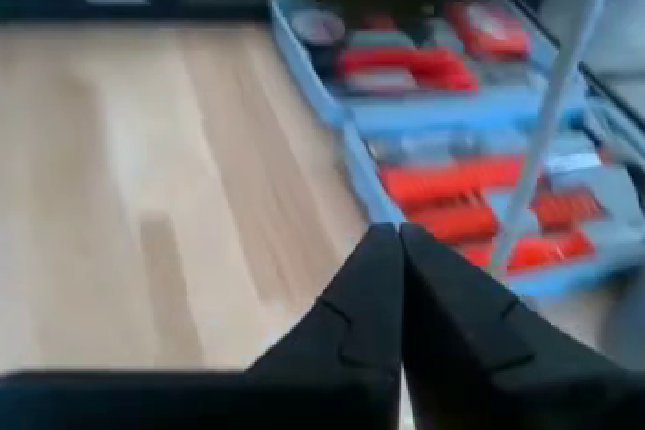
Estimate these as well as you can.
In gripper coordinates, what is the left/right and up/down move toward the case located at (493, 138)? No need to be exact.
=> right by 8 cm, then down by 6 cm
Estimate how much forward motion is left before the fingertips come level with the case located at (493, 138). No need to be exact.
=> approximately 24 cm
